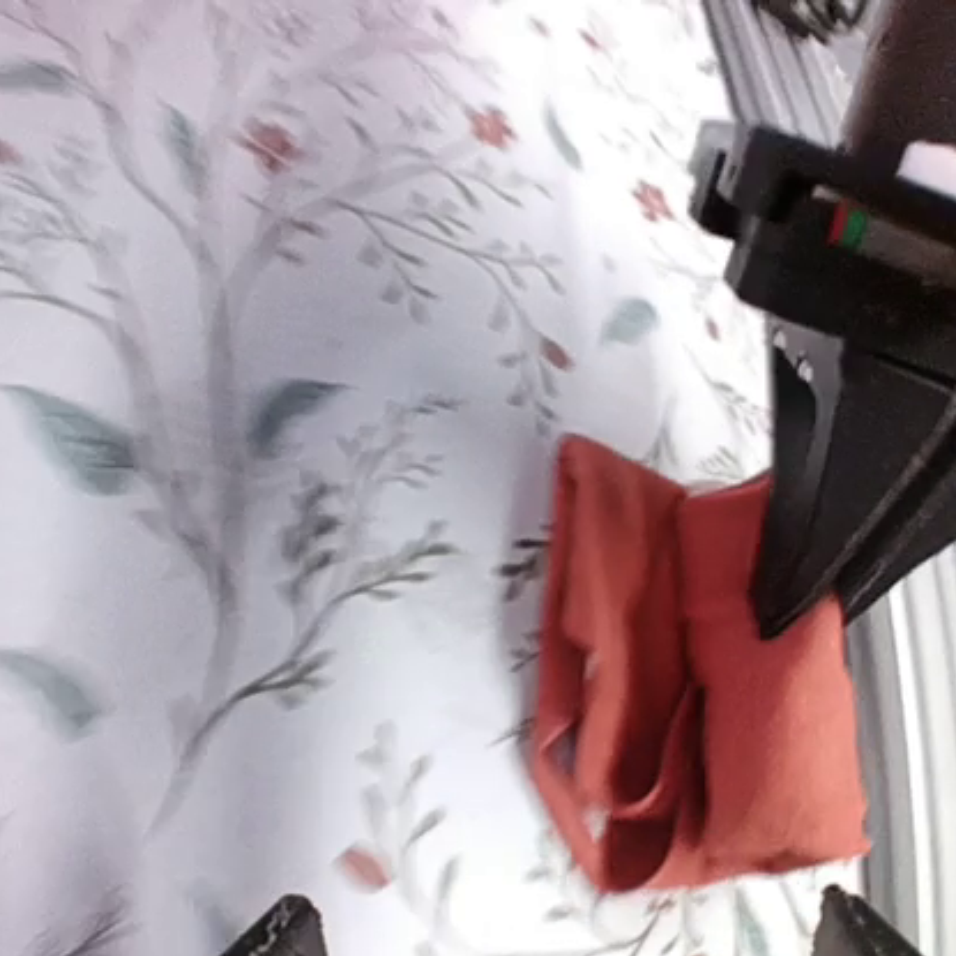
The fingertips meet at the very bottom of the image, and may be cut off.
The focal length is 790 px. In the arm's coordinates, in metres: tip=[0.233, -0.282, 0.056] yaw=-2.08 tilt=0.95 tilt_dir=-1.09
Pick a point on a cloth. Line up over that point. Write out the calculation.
Cloth: at (696, 742)
Going straight down, the gripper lands at: (384, 885)
Error right in the picture ≈ 0.068 m
Error up in the picture ≈ 0.030 m
Picture right, in the arm's axes = (cos(yaw), sin(yaw)) = (cos(-2.08), sin(-2.08)) = (-0.487, -0.873)
Picture up, in the arm's axes = (-sin(yaw), cos(yaw)) = (0.873, -0.487)
Move = error right * picture right + error up * picture up = 0.068 * (-0.487, -0.873) + 0.030 * (0.873, -0.487) = (-0.007, -0.074) m
Goal = tip + move = (0.233, -0.282) + (-0.007, -0.074) = (0.226, -0.356) m
Distance to move = sqrt((-0.007)^2 + (-0.074)^2) = 0.074 m
Lined up to begin with (within 0.02 m)? 0.074 >= 0.02, so no
